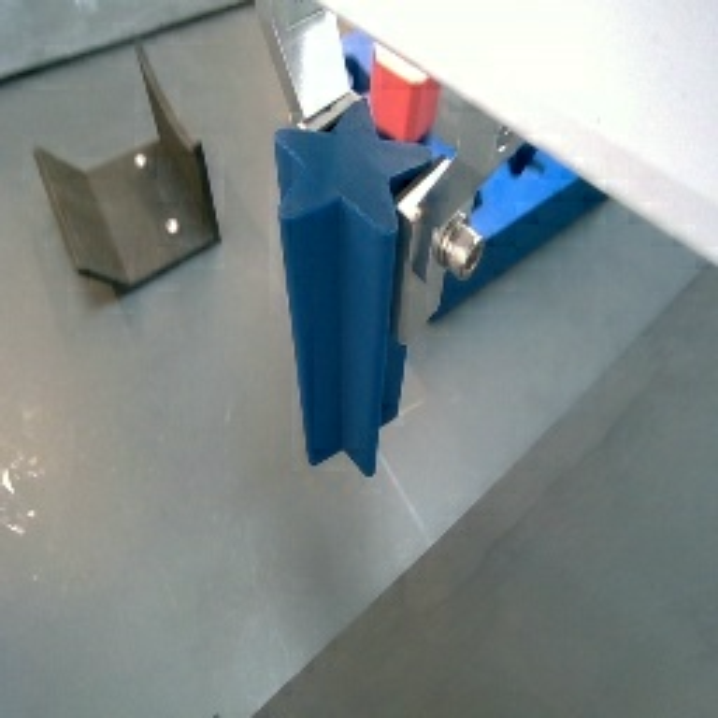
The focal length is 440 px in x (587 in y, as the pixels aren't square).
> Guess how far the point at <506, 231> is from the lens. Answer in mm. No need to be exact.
332 mm
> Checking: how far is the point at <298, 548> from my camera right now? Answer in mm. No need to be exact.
269 mm
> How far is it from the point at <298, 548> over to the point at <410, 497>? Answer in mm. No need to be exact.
76 mm
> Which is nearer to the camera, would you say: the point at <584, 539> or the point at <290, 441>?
The point at <584, 539>
